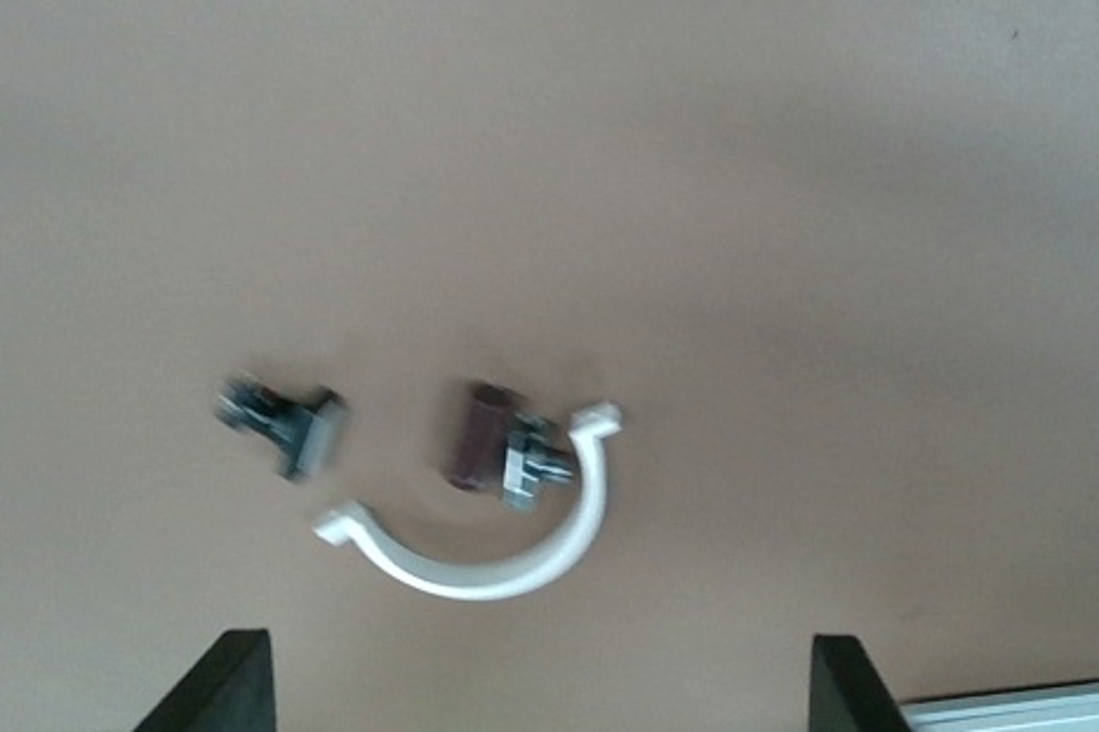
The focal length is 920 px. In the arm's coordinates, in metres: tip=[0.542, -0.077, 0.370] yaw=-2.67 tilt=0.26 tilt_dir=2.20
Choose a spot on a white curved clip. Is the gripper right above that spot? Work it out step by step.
White curved clip: at (551, 559)
Going straight down, the gripper lands at: (551, 223)
Gap right in the image ≈ -0.007 m
Gap up in the image ≈ -0.216 m
Image right, in the arm's axes = (cos(yaw), sin(yaw)) = (cos(-2.67), sin(-2.67)) = (-0.891, -0.454)
Image up, in the arm's axes = (-sin(yaw), cos(yaw)) = (0.454, -0.891)
Move = gap right × image right + gap up × image up = -0.007 × (-0.891, -0.454) + (-0.216) × (0.454, -0.891) = (-0.092, 0.196) m
Target = tip + move = (0.542, -0.077) + (-0.092, 0.196) = (0.450, 0.119) m
Distance to move = √((-0.092)² + 0.196²) = 0.217 m
Lined up (within 0.02 m)? 0.217 ≥ 0.02, so no
